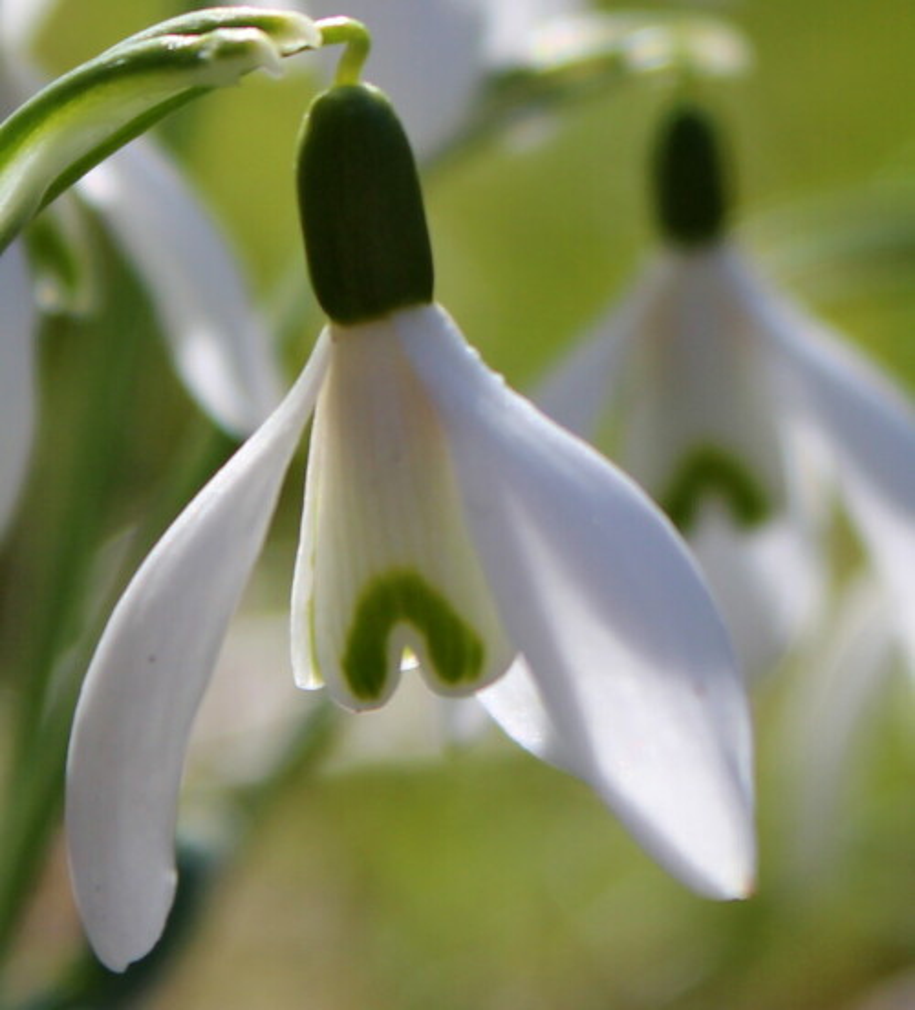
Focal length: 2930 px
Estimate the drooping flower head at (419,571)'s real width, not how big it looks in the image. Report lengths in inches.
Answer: Approx. 0.8 inches
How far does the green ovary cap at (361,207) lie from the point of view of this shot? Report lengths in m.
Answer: Approx. 0.100 meters
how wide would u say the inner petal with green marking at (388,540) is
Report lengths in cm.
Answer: Approx. 0.6 centimeters
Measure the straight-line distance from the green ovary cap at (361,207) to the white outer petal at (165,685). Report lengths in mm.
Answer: Approx. 18 millimeters
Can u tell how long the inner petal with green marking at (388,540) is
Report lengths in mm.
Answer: Approx. 13 millimeters
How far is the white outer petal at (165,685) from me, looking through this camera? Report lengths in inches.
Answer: Approx. 3.8 inches
